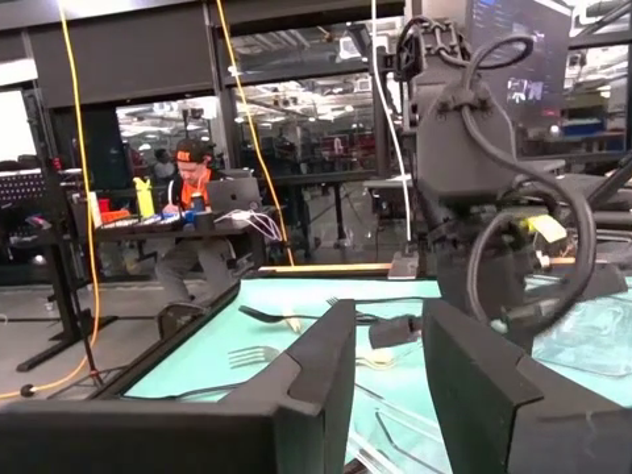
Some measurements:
(1) For the spot at (116,339) and the spot at (174,225), whose distance to the camera is larger?
Solution: The spot at (116,339).
(2) Estimate the camera's range to the spot at (286,124).
Solution: 3.52 m.
(3) Depth reading at the spot at (134,138)?
Solution: 3.53 m.
